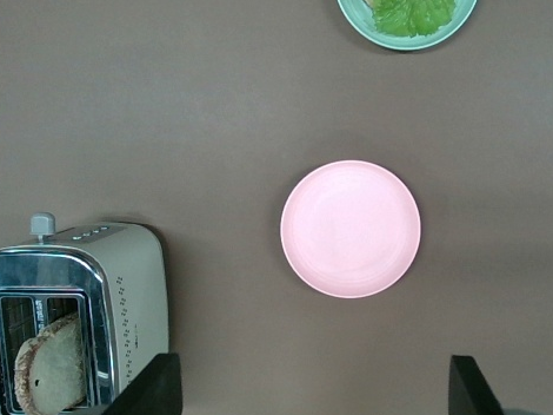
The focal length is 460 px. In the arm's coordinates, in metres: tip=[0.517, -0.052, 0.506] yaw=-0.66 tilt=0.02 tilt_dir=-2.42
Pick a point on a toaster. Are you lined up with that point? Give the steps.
Toaster: at (100, 272)
Spot straight below the gripper: (338, 215)
Offset right in the picture ≈ -0.266 m
Offset up in the picture ≈ -0.042 m
Picture right, in the arm's axes = (cos(yaw), sin(yaw)) = (cos(-0.66), sin(-0.66)) = (0.790, -0.613)
Picture up, in the arm's axes = (-sin(yaw), cos(yaw)) = (0.613, 0.790)
Move = offset right · picture right + offset up · picture up = -0.266 · (0.790, -0.613) + (-0.042) · (0.613, 0.790) = (-0.236, 0.130) m
New position = tip + move = (0.517, -0.052) + (-0.236, 0.130) = (0.281, 0.078) m
Distance to move = √((-0.236)² + 0.130²) = 0.269 m
Lined up (within 0.02 m)? 0.269 ≥ 0.02, so no
